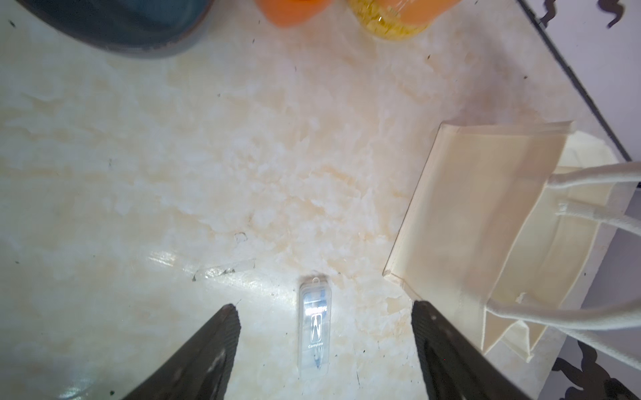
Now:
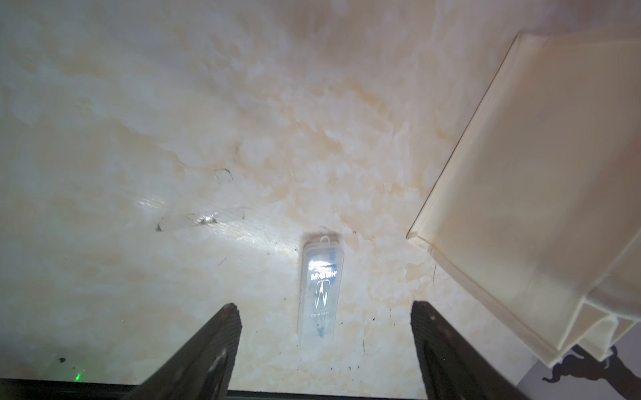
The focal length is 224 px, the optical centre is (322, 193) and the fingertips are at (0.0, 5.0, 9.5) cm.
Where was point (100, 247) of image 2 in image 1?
[153, 295]
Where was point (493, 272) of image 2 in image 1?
[440, 297]
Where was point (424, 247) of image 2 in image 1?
[397, 282]
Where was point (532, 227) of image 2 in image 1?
[458, 259]
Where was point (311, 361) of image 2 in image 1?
[311, 394]
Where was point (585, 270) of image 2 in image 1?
[484, 286]
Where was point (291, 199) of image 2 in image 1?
[289, 250]
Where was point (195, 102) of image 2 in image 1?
[224, 191]
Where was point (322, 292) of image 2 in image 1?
[316, 325]
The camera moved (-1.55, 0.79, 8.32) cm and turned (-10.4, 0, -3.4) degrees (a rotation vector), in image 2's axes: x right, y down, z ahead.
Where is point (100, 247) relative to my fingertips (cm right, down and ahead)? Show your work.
In image 1: (153, 295)
Lens distortion: small
Without the rotation = (153, 295) rotated by (10.4, 0, 3.4) degrees = (159, 240)
Disparity in x = 159 - 100 = 59 px
Pixels from centre = 159 - 322 = -163 px
Depth = (focal length * move right - pixels from centre * move ahead) / disparity = (224 * (-1.55) - (-163) * 8.32) / 59 = (-347.2 - (-1356.16)) / 59 = 1008.96 / 59 = 17.1 cm
Right of the camera ≈ -17.0 cm
Down from the camera ≈ 3.9 cm
From the fingertips = (right, down, depth) - fingertips = (-17.0, 3.9, 17.1) - (0.0, 5.0, 9.5) = (-17.0, -1.1, 7.6) cm
Would the fingertips close on that exact spot? no
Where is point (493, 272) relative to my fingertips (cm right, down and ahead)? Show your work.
In image 1: (440, 297)
Lens distortion: small
Without the rotation = (440, 297) rotated by (10.4, 0, 3.4) degrees = (427, 257)
Disparity in x = 427 - 493 = -66 px
Pixels from centre = 427 - 322 = 105 px
Depth = (focal length * move right - pixels from centre * move ahead) / disparity = (224 * (-1.55) - 105 * 8.32) / (-66) = (-347.2 - 873.6) / (-66) = -1220.8 / (-66) = 18.5 cm
Right of the camera ≈ 14.2 cm
Down from the camera ≈ 6.2 cm
From the fingertips = (right, down, depth) - fingertips = (14.2, 6.2, 18.5) - (0.0, 5.0, 9.5) = (14.2, 1.2, 9.0) cm
Would the fingertips close on that exact spot? no
